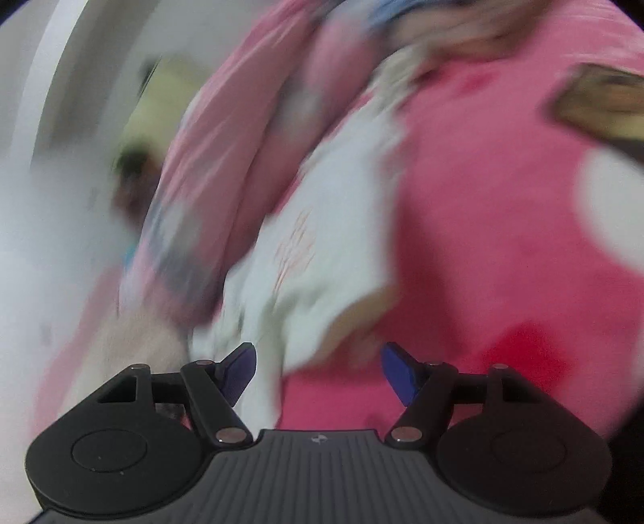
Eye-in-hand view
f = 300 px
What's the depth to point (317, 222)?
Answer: Looks like 0.418 m.
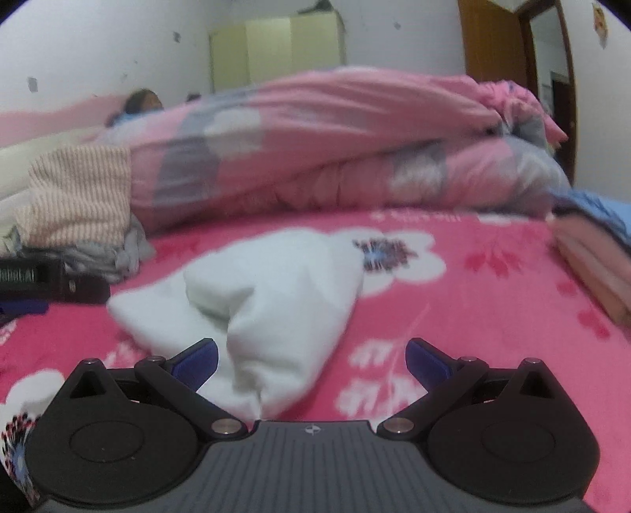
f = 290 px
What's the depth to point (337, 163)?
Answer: Looks like 0.612 m.
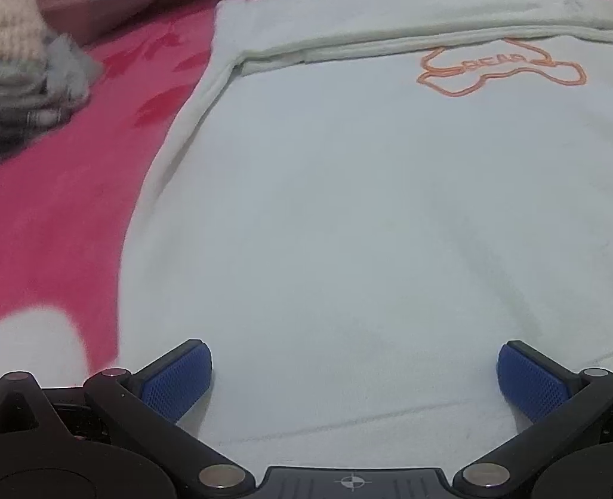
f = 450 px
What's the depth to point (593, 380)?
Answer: Looks like 0.084 m.
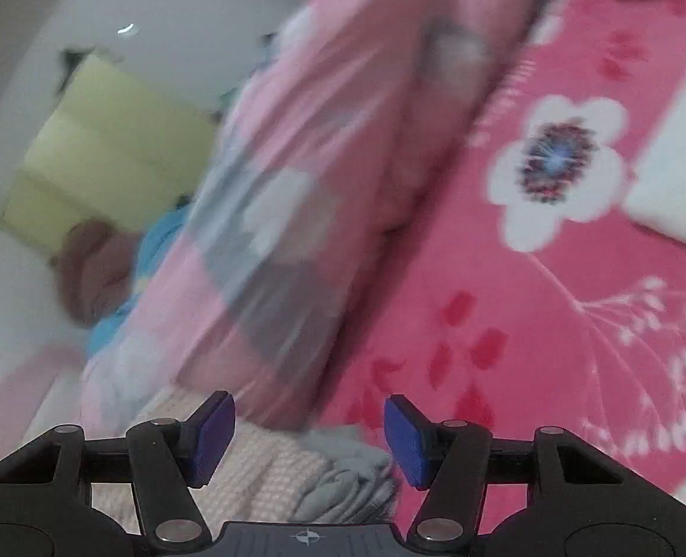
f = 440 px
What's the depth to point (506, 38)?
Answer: Looks like 0.680 m.
